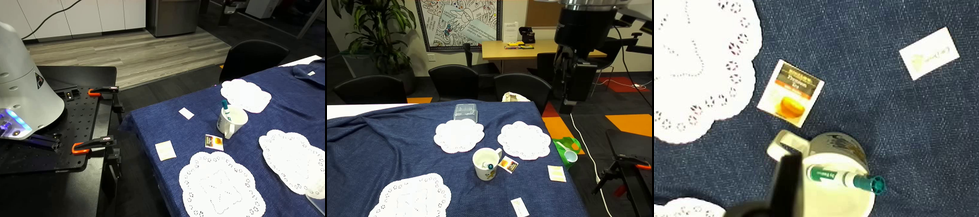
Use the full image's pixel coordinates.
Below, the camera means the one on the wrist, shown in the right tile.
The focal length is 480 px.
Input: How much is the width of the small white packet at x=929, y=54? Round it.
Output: Roughly 4cm.
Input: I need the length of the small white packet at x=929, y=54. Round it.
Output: About 6cm.
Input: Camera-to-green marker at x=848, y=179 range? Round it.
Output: The camera is 51cm from the green marker at x=848, y=179.
